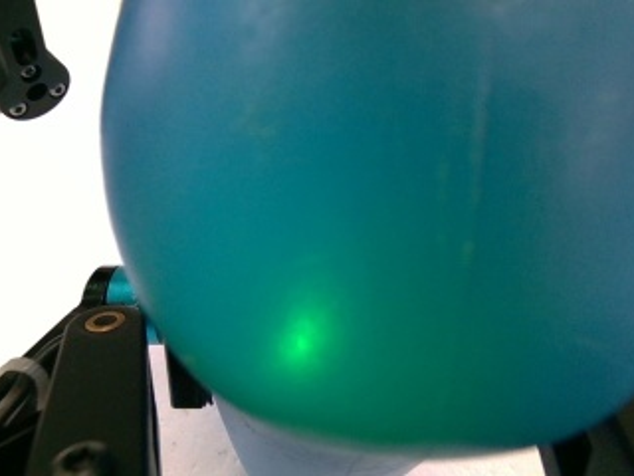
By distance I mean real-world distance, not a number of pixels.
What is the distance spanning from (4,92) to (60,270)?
146mm

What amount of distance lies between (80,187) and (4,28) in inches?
6.80

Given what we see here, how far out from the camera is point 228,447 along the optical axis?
165 mm

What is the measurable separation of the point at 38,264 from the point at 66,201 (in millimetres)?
38

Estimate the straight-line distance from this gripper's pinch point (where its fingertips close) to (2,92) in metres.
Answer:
0.079

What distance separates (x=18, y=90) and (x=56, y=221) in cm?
15.8

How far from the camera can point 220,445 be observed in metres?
0.165

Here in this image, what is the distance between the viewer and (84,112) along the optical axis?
0.839 feet

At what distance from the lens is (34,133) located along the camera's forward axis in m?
0.243

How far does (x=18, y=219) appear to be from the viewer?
212mm

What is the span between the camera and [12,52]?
0.237 ft

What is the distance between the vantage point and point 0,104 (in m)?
0.076

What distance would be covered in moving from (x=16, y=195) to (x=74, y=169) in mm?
32

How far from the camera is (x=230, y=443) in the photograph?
0.544ft

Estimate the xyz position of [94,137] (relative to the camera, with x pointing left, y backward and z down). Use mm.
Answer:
(131, -244, -59)

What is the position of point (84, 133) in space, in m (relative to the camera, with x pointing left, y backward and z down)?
(0.138, -0.246, -0.062)

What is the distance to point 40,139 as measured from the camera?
24.1cm

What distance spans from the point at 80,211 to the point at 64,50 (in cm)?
14.8

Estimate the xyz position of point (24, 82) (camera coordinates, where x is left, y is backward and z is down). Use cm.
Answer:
(5.5, -7.7, -2.9)
